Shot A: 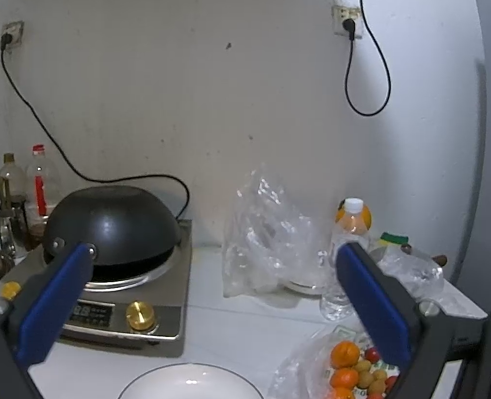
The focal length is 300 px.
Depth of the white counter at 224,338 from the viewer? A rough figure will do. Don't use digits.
forty-six centimetres
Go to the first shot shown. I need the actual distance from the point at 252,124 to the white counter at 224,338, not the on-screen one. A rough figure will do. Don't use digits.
fifty-one centimetres
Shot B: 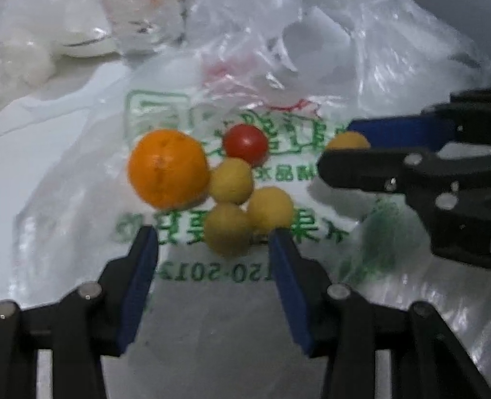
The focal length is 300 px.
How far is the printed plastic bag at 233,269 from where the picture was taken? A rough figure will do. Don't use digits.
fifteen centimetres
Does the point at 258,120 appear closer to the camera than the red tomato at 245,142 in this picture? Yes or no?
no
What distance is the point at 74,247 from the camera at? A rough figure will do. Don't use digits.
thirteen centimetres
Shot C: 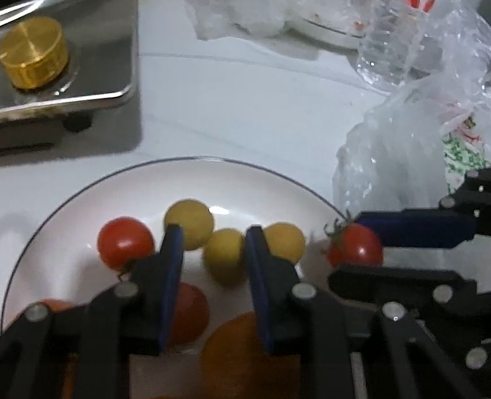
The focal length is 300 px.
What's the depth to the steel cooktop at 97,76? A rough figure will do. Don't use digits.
thirteen centimetres
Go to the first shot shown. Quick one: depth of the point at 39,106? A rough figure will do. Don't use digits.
sixty-six centimetres
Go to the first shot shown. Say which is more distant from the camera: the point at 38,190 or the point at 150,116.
the point at 150,116
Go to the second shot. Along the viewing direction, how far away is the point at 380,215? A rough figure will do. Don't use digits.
sixteen centimetres
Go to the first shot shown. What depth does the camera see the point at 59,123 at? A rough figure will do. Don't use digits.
sixty-eight centimetres
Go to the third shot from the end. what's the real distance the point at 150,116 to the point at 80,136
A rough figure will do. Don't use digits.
twenty-one centimetres
